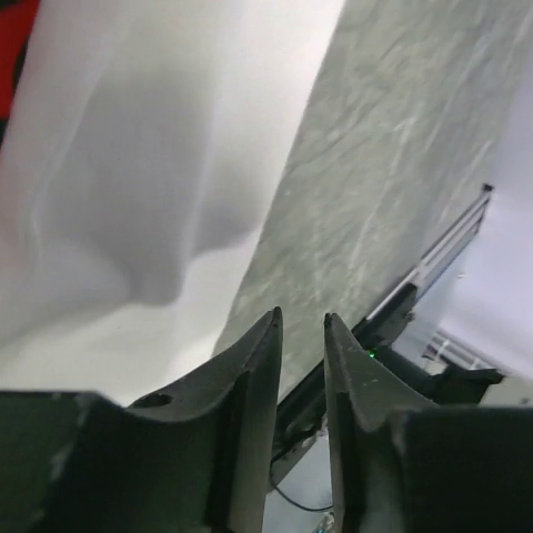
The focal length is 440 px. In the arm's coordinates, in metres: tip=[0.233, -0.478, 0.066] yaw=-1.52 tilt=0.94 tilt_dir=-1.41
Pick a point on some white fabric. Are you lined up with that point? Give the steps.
White fabric: pixel (159, 110)
Spot straight below the gripper: (199, 257)
Gap right in the image ≈ -0.002 m
Gap up in the image ≈ 0.062 m
Image right, in the arm's axes = (cos(yaw), sin(yaw)) = (cos(-1.52), sin(-1.52)) = (0.051, -0.999)
Image up, in the arm's axes = (-sin(yaw), cos(yaw)) = (0.999, 0.051)
Move = gap right · image right + gap up · image up = -0.002 · (0.051, -0.999) + 0.062 · (0.999, 0.051) = (0.062, 0.005) m
Goal = tip + move = (0.233, -0.478) + (0.062, 0.005) = (0.295, -0.473) m
Distance to move = √(0.062² + 0.005²) = 0.062 m
Lined up (within 0.02 m)? 0.062 ≥ 0.02, so no
